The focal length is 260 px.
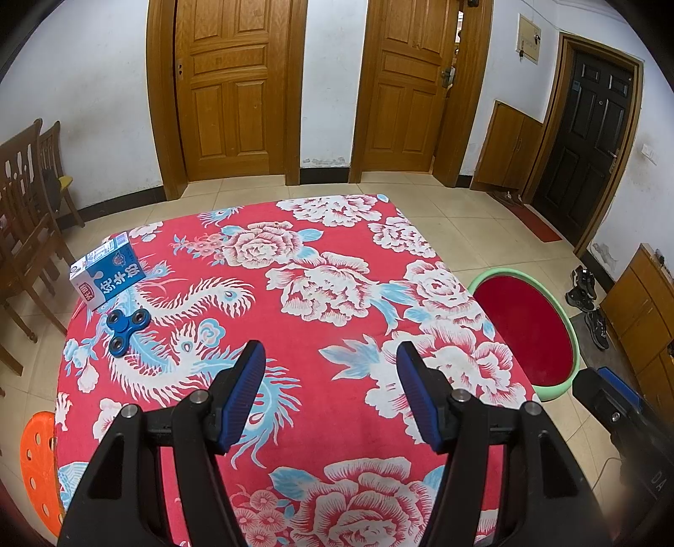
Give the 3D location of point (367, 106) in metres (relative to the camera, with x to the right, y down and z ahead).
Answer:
(0.224, -1.132, 1.425)

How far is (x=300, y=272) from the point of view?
1.078 feet

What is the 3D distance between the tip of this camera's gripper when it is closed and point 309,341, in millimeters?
133

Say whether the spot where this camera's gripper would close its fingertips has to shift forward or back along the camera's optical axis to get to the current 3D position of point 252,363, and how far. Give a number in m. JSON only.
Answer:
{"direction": "back", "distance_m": 0.028}

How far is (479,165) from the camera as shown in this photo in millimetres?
1881

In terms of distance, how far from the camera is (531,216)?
6.187 ft

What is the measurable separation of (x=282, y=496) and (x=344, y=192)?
1743mm

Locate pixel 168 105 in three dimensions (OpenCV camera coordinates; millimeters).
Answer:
(-1116, -1168, 1182)

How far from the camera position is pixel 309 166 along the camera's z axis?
1.675 meters

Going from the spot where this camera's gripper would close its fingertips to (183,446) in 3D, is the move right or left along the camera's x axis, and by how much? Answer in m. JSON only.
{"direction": "left", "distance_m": 0.040}

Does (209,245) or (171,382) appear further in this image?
(209,245)

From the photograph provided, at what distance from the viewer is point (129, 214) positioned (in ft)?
4.655

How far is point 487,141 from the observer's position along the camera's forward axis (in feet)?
5.569

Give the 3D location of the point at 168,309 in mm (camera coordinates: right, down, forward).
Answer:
(-201, 38, 268)

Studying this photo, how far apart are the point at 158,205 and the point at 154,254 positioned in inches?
62.78

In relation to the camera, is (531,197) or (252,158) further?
(531,197)

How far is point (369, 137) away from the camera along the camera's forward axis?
1.797 metres

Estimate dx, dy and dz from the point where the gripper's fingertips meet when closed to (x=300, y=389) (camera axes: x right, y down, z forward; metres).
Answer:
(-0.031, 0.066, 0.090)

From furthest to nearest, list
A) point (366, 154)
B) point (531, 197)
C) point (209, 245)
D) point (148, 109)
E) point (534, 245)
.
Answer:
point (531, 197) → point (366, 154) → point (534, 245) → point (148, 109) → point (209, 245)

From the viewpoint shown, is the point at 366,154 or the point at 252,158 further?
the point at 366,154

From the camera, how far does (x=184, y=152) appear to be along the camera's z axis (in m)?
1.564

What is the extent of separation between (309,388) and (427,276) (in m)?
0.216

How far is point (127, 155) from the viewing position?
1.194 meters

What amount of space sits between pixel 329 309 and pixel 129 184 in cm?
195.1

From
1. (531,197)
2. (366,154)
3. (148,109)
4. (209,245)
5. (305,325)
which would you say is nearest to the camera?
(305,325)

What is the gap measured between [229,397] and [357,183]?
6.279 feet

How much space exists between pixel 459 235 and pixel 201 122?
1.930 m
